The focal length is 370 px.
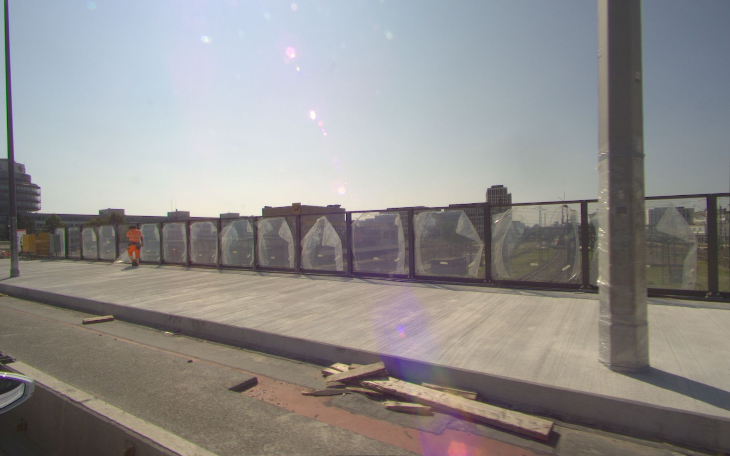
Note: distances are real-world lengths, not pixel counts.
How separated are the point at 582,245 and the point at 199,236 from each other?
1338 cm

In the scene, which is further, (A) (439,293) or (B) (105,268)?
(B) (105,268)

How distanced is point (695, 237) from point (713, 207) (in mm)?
563

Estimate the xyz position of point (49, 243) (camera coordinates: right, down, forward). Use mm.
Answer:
(-21376, 562, 25305)

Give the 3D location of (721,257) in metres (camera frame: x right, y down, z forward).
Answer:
(6.37, 0.39, 6.67)

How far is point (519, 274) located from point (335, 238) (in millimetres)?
5237

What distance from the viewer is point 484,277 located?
29.4ft

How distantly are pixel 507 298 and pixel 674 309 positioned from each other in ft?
8.46

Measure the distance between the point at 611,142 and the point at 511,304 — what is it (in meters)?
3.63

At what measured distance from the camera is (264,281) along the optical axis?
401 inches

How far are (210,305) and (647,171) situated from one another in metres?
7.07

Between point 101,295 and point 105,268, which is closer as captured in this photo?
point 101,295

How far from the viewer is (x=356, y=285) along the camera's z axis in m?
9.14

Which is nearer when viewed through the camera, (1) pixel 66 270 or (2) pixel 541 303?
(2) pixel 541 303

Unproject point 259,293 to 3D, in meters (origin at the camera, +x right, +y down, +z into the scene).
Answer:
(-2.39, 1.26, 8.46)

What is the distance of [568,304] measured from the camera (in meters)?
6.54

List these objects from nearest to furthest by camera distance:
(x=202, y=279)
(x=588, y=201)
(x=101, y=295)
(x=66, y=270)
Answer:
(x=588, y=201) → (x=101, y=295) → (x=202, y=279) → (x=66, y=270)

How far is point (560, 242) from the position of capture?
26.5 feet

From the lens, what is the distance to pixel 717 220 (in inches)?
262

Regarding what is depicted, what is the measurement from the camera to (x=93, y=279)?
11.6 m

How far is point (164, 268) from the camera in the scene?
14237 mm

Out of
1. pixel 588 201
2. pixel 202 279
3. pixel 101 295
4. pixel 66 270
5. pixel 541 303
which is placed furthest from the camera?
pixel 66 270

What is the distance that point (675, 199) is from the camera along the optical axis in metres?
7.04
